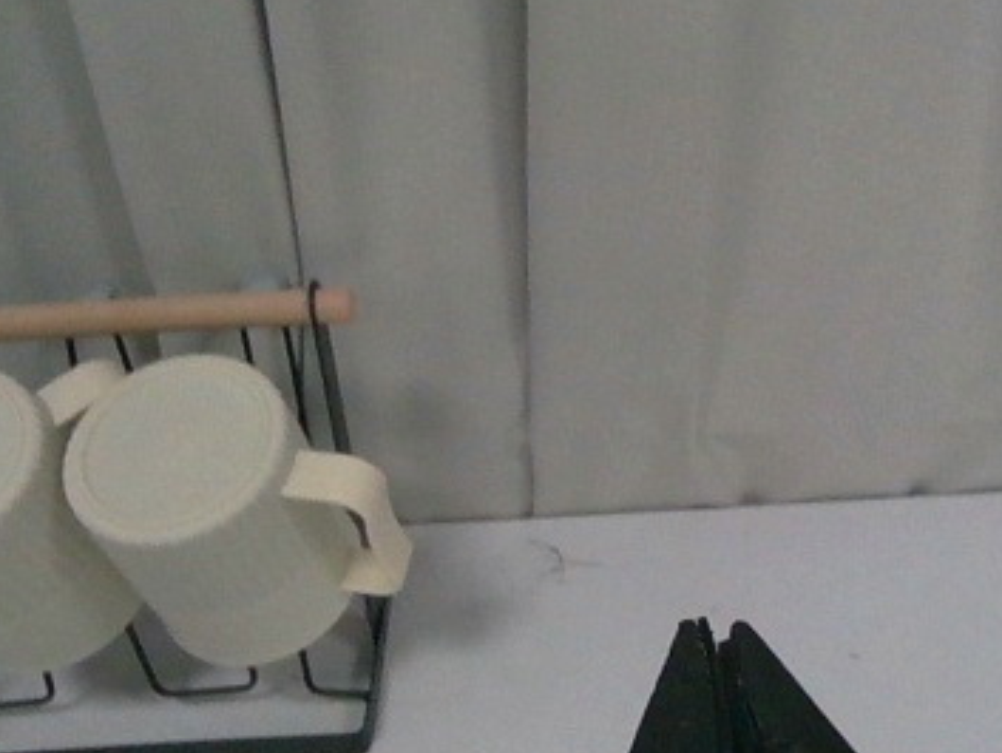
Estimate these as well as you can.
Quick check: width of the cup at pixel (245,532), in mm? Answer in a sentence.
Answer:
The real width of the cup at pixel (245,532) is roughly 71 mm.
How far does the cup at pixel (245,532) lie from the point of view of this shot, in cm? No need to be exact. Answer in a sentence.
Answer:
From where the picture was taken, the cup at pixel (245,532) is about 36 cm away.
